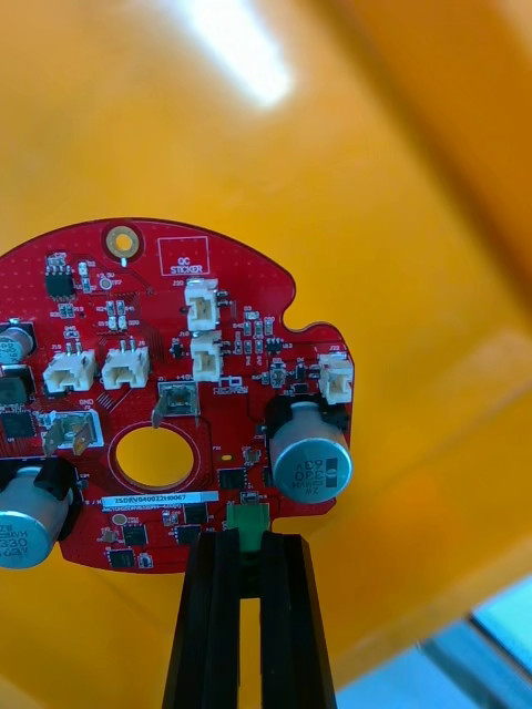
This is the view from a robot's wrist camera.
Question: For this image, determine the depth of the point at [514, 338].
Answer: I'd estimate 20.0 cm.

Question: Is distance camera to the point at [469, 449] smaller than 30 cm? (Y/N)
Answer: Y.

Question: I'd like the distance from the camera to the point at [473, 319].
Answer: The camera is 19.8 cm from the point at [473, 319].

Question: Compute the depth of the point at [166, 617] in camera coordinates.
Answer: The depth is 24.7 cm.

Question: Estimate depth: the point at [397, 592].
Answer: Somewhere near 17.3 cm.

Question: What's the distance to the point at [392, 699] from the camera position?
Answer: Its depth is about 26.6 cm.

